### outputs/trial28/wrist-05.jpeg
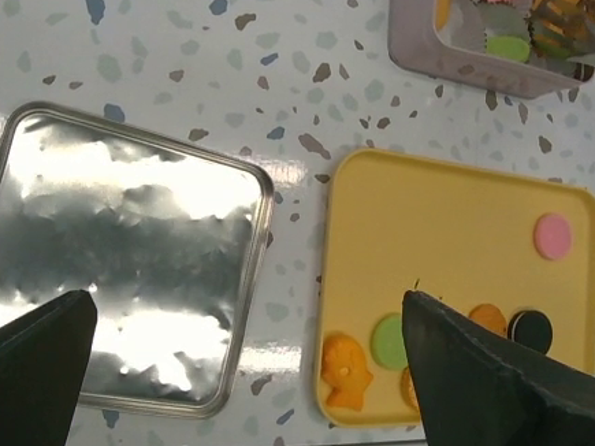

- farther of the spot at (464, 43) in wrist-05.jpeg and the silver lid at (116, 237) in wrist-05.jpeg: The spot at (464, 43) in wrist-05.jpeg
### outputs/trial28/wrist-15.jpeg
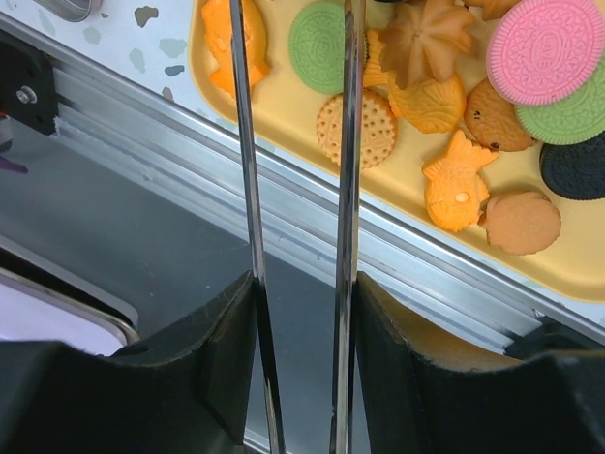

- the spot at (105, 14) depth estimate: 24 cm
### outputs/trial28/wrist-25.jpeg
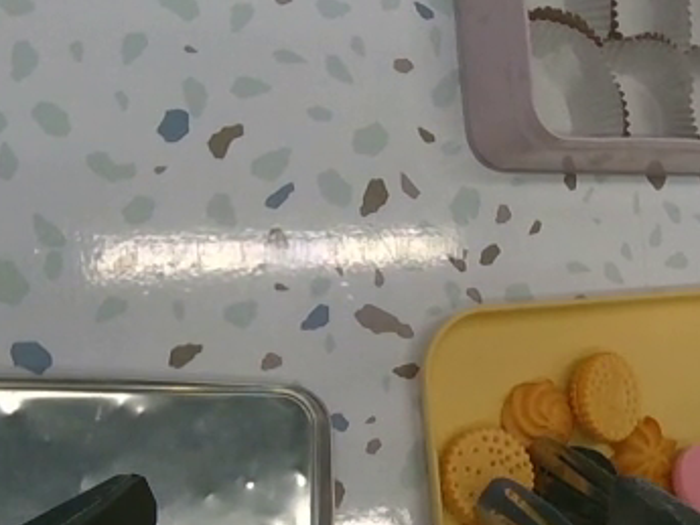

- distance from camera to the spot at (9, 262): 33 cm
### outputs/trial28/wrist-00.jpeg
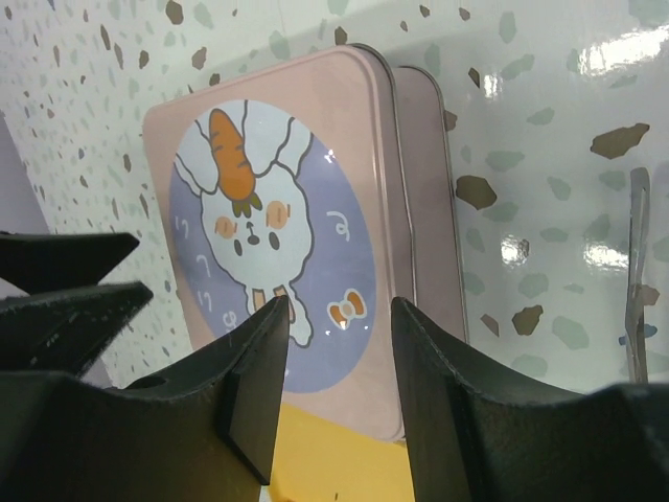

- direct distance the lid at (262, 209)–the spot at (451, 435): 16 cm
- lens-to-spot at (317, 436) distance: 36 cm
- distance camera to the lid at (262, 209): 21 cm
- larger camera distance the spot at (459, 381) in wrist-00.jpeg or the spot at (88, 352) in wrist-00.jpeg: The spot at (88, 352) in wrist-00.jpeg
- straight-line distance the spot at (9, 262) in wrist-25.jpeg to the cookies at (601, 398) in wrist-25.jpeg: 28 cm
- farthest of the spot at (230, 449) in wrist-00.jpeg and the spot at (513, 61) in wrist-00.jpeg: The spot at (513, 61) in wrist-00.jpeg
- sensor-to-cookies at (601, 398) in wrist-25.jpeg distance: 39 cm
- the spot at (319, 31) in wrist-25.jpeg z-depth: 39 cm
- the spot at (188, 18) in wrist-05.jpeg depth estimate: 38 cm
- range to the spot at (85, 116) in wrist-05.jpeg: 35 cm
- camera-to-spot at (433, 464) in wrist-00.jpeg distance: 8 cm
